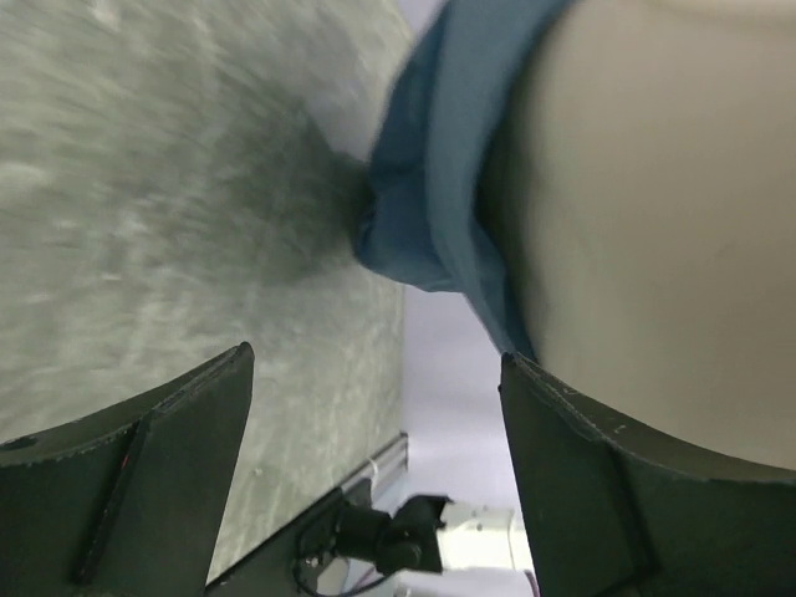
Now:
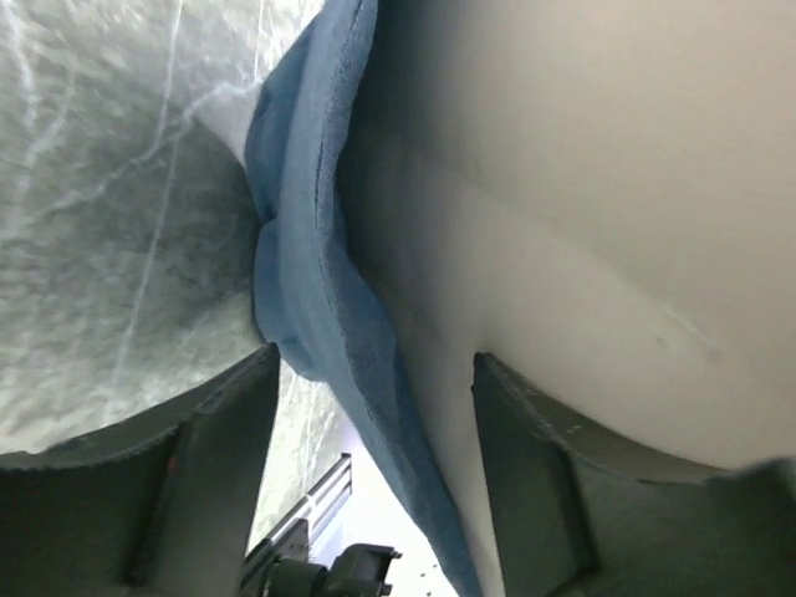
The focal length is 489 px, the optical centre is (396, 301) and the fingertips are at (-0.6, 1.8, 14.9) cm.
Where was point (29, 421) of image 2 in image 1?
[193, 333]
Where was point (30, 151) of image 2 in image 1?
[207, 135]
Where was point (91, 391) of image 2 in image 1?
[230, 321]
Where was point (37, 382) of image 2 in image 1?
[202, 306]
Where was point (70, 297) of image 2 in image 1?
[222, 247]
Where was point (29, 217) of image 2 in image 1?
[203, 182]
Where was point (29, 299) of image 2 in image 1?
[199, 243]
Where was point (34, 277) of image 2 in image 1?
[203, 228]
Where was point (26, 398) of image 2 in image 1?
[195, 316]
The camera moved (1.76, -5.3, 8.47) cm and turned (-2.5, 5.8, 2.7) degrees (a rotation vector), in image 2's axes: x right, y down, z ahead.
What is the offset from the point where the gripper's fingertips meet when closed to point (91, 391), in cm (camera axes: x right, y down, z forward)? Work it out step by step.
Same point in image 1: (230, 321)
Lens distortion: small
Corrected for the turn = (230, 321) rotated by (2.5, -5.8, -2.7) degrees = (174, 309)
Disparity in x = 174 − 91 = 83 px
Pixels from centre = 174 − 396 = -222 px
Depth = (focal length × move right − pixels from centre × move ahead) ÷ disparity = (489 × 1.76 − (-222) × 8.47) ÷ 83 = (860.64 − (-1880.34)) ÷ 83 = 2740.98 ÷ 83 = 33.0 cm
Right of the camera ≈ -20.9 cm
Down from the camera ≈ 6.1 cm
Offset = (right, down, depth) − fingertips = (-20.9, 6.1, 33.0) − (-0.6, 1.8, 14.9) = (-20.3, 4.3, 18.1) cm
If I closed now, would that point be between the fingertips? no
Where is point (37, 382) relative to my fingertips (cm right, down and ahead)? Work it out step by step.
Same point in image 1: (202, 306)
Lens distortion: small
Corrected for the turn = (202, 306) rotated by (2.5, -5.8, -2.7) degrees = (142, 295)
Disparity in x = 142 − 37 = 105 px
Pixels from centre = 142 − 396 = -254 px
Depth = (focal length × move right − pixels from centre × move ahead) ÷ disparity = (489 × 1.76 − (-254) × 8.47) ÷ 105 = (860.64 − (-2151.38)) ÷ 105 = 3012.02 ÷ 105 = 28.7 cm
Right of the camera ≈ -21.4 cm
Down from the camera ≈ 4.8 cm
Offset = (right, down, depth) − fingertips = (-21.4, 4.8, 28.7) − (-0.6, 1.8, 14.9) = (-20.8, 3.0, 13.8) cm
If I closed now, would that point be between the fingertips? no
